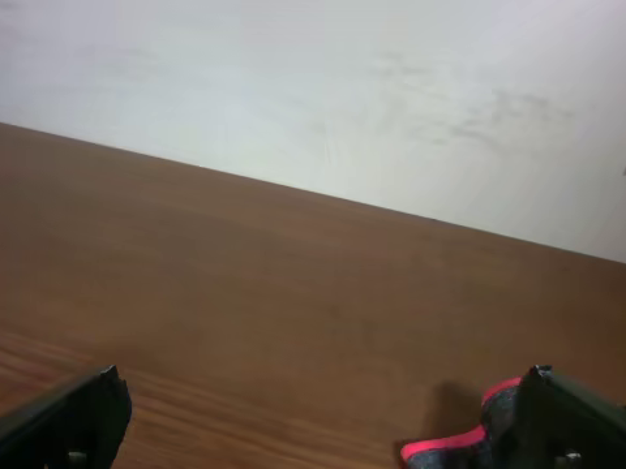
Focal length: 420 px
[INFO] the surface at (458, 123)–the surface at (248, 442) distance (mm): 464
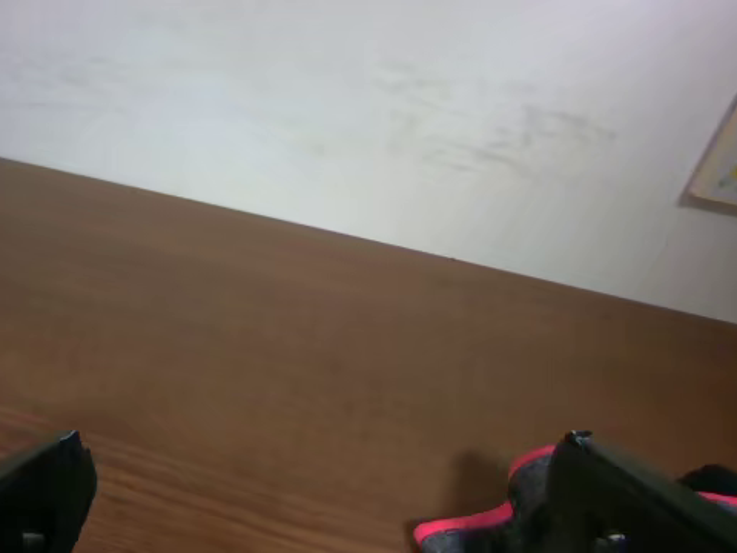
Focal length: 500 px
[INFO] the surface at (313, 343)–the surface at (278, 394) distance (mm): 71
